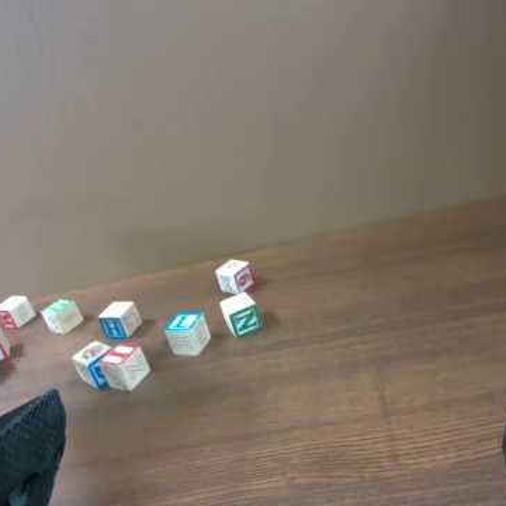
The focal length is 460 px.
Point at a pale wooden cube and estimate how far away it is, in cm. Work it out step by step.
Pixel: (125, 366)
Edges: (108, 382), (141, 349)
Apparent size = √((141 - 108)² + (382 - 349)²) = 47 px
Physical size ≈ 4.2 cm
Distance from the camera = focal length · physical size / apparent size = 460 · 4.2 / 47 = 41.1 cm
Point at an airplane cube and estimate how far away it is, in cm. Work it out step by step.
Pixel: (118, 318)
Edges: (103, 328), (137, 311)
Apparent size = √((137 - 103)² + (328 - 311)²) = 38 px
Physical size ≈ 3.9 cm
Distance from the camera = focal length · physical size / apparent size = 460 · 3.9 / 38 = 47.2 cm
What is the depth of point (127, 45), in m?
0.536
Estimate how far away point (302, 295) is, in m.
0.504
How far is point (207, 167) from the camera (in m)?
0.601
